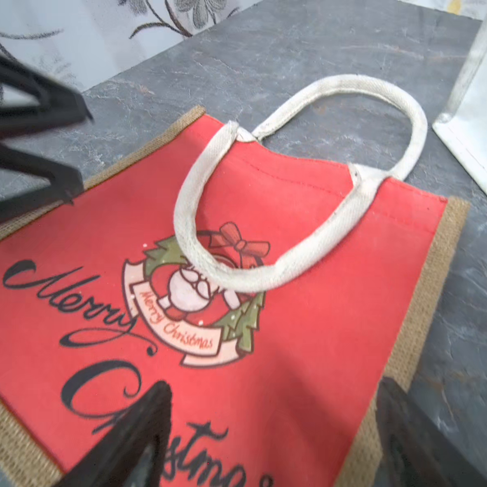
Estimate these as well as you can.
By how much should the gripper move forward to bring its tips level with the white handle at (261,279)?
9.7 centimetres
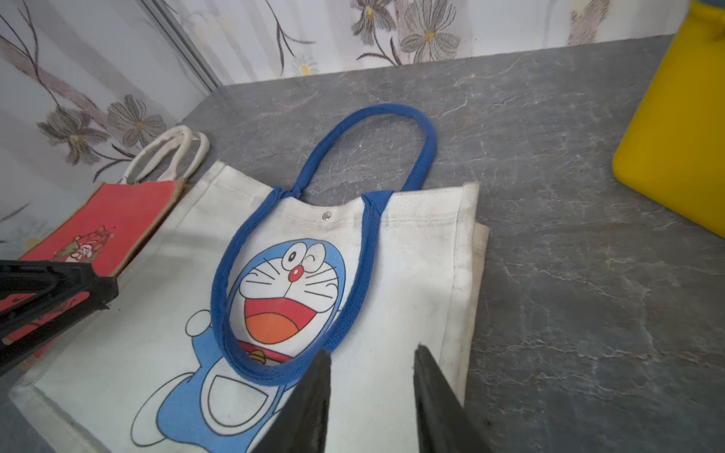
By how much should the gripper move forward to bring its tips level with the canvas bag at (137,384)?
7.3 centimetres
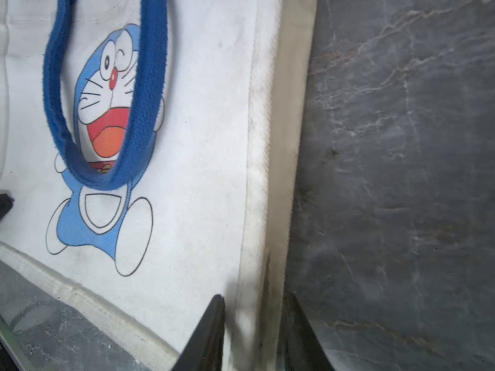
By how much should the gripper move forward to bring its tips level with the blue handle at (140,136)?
4.9 centimetres
